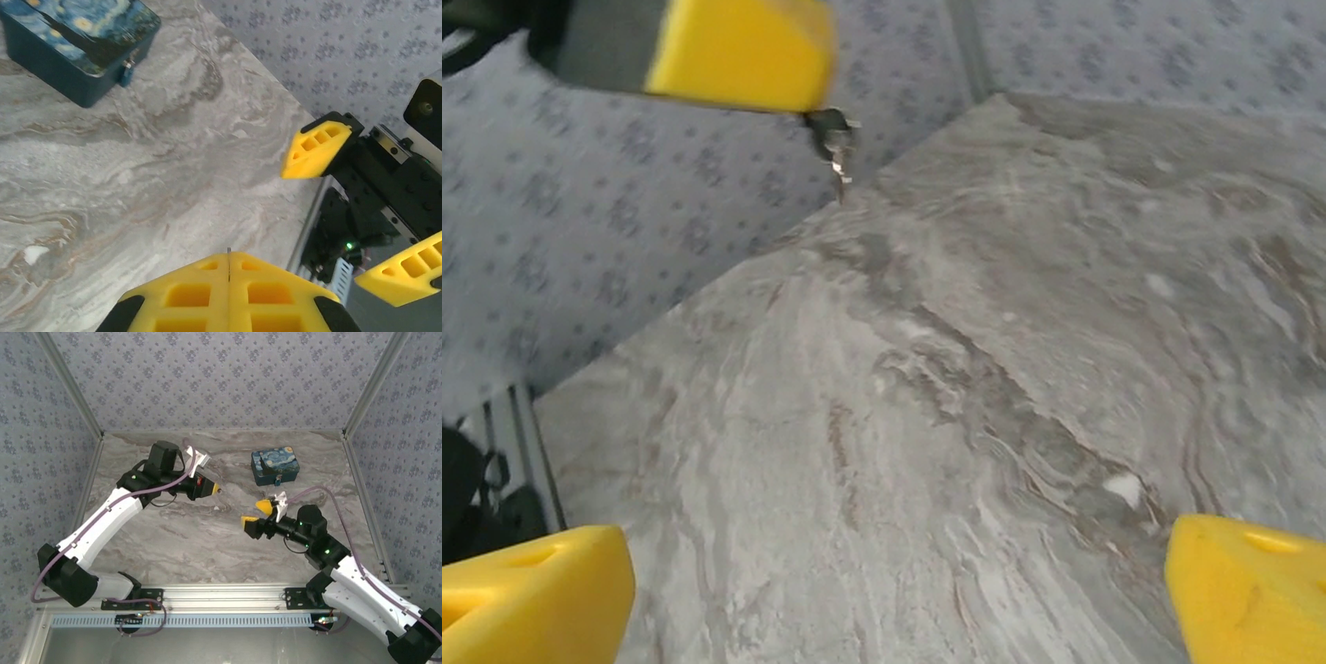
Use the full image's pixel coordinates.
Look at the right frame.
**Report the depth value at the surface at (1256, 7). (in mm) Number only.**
516

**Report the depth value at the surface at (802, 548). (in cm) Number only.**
39.1

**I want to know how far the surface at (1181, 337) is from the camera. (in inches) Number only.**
15.9

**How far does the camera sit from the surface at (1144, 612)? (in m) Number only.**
0.291

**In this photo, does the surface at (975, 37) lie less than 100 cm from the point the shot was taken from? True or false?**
True.

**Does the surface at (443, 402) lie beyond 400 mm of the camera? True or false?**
True.

